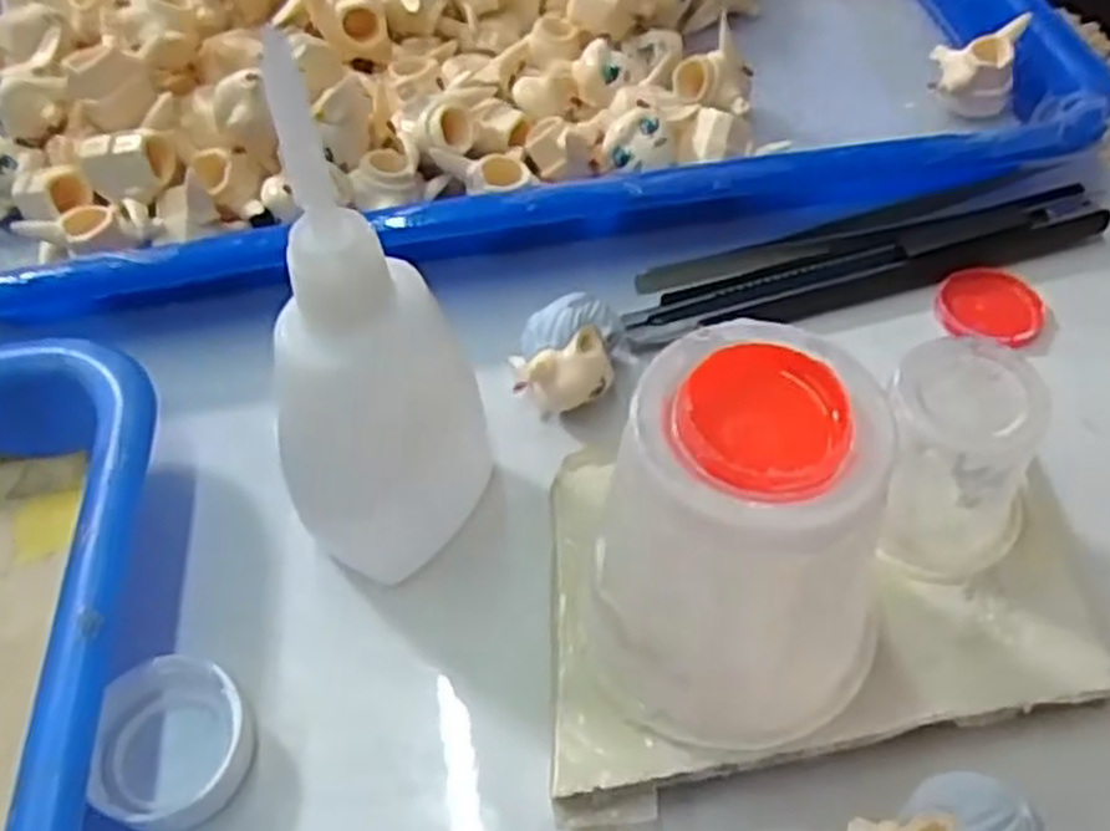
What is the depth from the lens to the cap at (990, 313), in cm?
24.9
